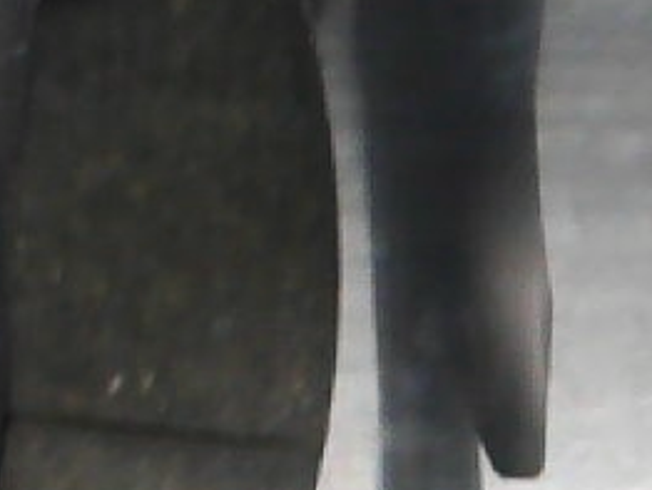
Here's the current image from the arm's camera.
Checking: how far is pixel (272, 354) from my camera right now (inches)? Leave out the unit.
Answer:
5.4
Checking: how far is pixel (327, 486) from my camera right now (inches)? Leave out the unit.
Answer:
6.2
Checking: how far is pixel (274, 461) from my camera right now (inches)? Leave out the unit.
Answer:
5.4
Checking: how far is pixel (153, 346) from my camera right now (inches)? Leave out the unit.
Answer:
5.3
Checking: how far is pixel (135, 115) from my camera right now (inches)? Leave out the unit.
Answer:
5.1
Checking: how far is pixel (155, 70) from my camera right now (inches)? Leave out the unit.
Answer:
5.1
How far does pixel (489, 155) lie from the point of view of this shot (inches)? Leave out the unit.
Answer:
6.0
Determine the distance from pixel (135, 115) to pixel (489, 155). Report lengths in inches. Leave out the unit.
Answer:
1.8
